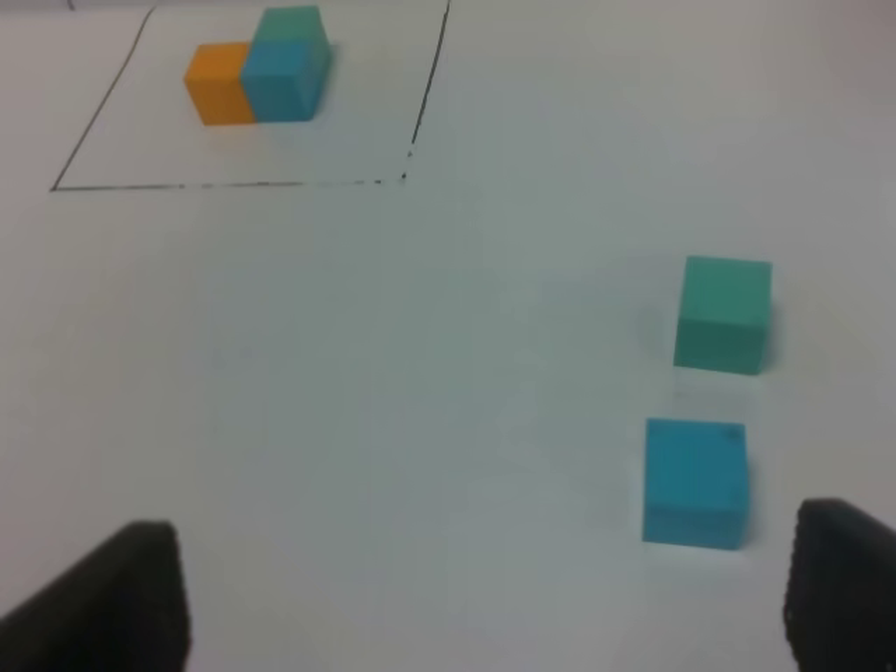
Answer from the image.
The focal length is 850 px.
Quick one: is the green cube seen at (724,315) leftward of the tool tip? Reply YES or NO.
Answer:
NO.
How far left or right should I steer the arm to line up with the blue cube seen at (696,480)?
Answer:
Right: 10.3 centimetres.
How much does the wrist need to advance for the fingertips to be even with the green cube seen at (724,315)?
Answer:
About 26.3 centimetres.
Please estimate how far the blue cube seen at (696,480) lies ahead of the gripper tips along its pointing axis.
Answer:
About 19.7 centimetres.
